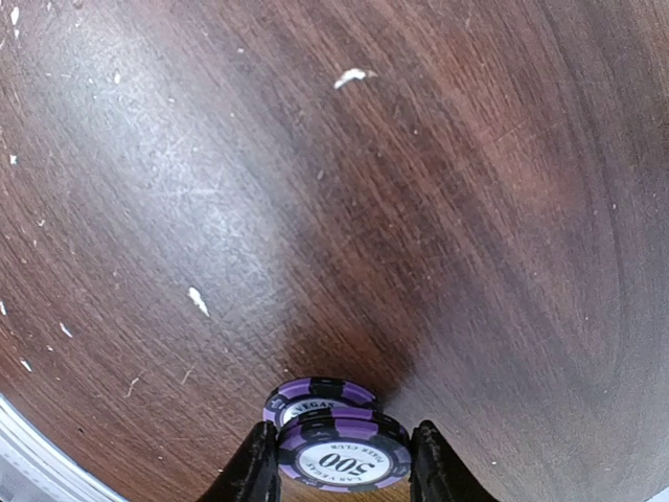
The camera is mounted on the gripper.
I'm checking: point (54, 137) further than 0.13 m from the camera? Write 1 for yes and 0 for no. 0
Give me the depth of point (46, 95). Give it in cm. Close to 6.8 cm.
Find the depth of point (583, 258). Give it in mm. Looks like 82 mm.
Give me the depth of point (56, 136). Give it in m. The depth is 0.073 m.
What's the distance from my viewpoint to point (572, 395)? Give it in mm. 105 mm, roughly.
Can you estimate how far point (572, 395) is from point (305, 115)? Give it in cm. About 13.0 cm, straight-line.
